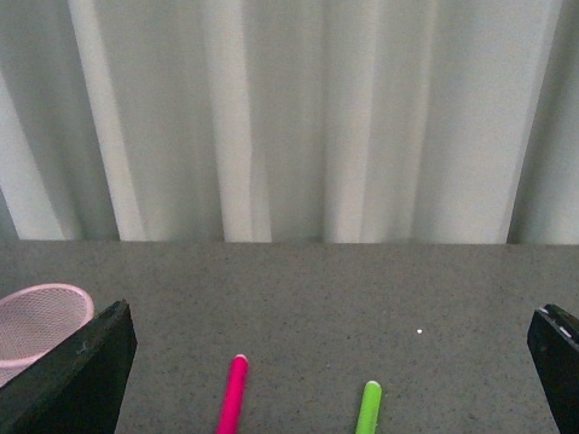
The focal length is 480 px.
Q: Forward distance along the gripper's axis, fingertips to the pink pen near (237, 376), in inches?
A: Around 8.9in forward.
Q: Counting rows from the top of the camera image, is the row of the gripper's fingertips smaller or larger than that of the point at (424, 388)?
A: The row number is smaller for the gripper's fingertips.
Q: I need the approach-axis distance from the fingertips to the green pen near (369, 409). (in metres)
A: Around 0.190m forward.
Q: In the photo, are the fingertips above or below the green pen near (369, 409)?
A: The fingertips appear above the green pen near (369, 409) in the photo.
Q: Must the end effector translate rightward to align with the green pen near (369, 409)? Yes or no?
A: yes
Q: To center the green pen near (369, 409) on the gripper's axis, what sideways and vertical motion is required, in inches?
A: Shift 2.5in right and 10.9in down.
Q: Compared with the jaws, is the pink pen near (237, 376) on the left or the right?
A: Left, as far as I can tell.
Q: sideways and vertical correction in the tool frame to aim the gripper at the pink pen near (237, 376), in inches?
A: It's 2.0in left and 11.0in down in the gripper's frame.
